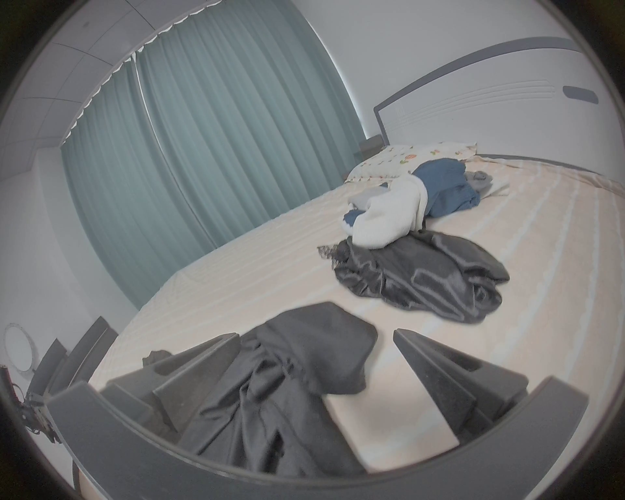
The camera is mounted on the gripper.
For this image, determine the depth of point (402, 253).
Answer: roughly 217 millimetres
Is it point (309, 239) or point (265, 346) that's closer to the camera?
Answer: point (265, 346)
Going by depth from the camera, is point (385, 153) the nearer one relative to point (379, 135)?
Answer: yes
